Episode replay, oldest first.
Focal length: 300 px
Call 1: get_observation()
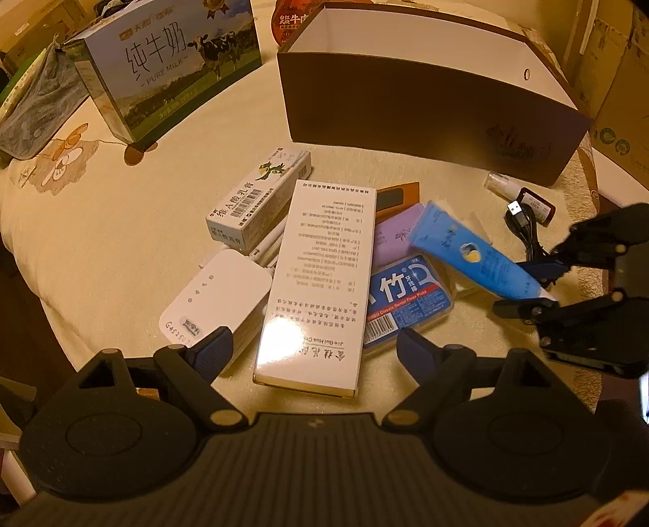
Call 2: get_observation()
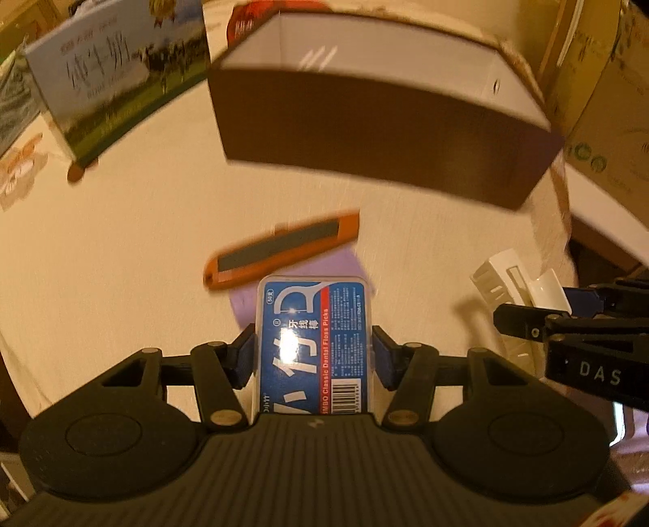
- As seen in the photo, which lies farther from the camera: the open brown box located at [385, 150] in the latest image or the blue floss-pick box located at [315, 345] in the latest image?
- The open brown box.
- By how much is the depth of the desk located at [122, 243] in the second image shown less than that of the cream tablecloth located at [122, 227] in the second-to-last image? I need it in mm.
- 45 millimeters.
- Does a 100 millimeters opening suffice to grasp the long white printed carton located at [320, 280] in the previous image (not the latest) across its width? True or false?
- True.
